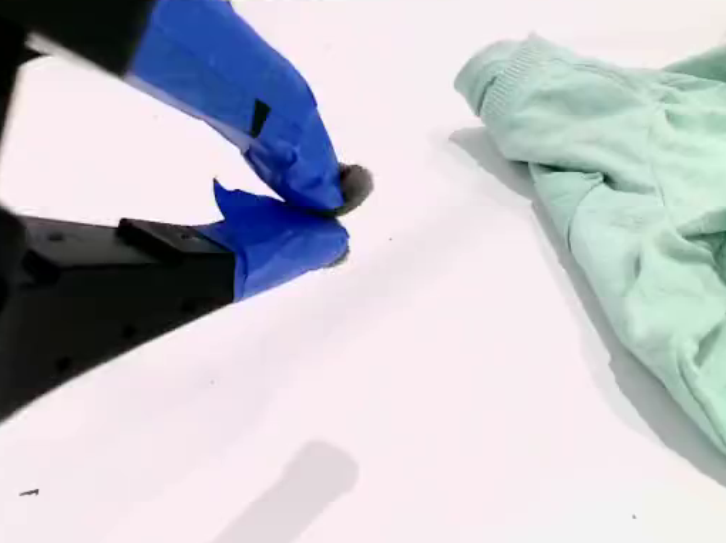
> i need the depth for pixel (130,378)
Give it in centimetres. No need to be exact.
20 cm
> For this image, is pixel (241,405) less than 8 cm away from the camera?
No
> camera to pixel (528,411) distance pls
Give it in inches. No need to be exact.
6 in
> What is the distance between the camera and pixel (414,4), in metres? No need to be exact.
0.71 m
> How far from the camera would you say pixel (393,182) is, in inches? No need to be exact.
11 in
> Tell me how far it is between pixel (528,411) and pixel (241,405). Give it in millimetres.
78 mm
